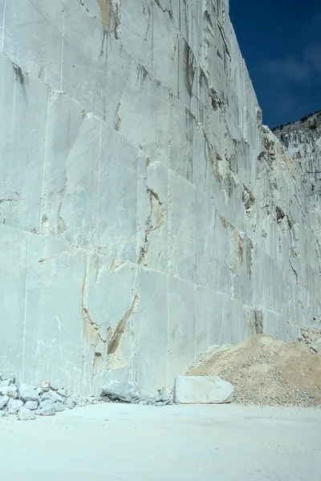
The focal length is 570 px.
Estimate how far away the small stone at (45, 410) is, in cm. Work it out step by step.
Edges: (37, 412), (55, 409)
True size ≈ 20.4 cm
Size in pixels = √((55 − 37)² + (412 − 409)²) = 18 px
Depth = focal length × true size ÷ size in pixels = 570 × 20.4 ÷ 18 = 646.0 cm
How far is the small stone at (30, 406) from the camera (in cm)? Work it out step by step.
Edges: (23, 405), (38, 405)
True size ≈ 15.5 cm
Size in pixels = 38 − 23 = 15 px
Depth = focal length × true size ÷ size in pixels = 570 × 15.5 ÷ 15 = 589.0 cm
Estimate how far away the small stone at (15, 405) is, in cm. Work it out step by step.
Edges: (6, 405), (22, 405)
True size ≈ 16.6 cm
Size in pixels = 22 − 6 = 16 px
Depth = focal length × true size ÷ size in pixels = 570 × 16.6 ÷ 16 = 591.4 cm
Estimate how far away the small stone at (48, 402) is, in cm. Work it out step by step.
Edges: (39, 404), (55, 400)
True size ≈ 19.5 cm
Size in pixels = √((55 − 39)² + (404 − 400)²) = 16 px
Depth = focal length × true size ÷ size in pixels = 570 × 19.5 ÷ 16 = 694.7 cm
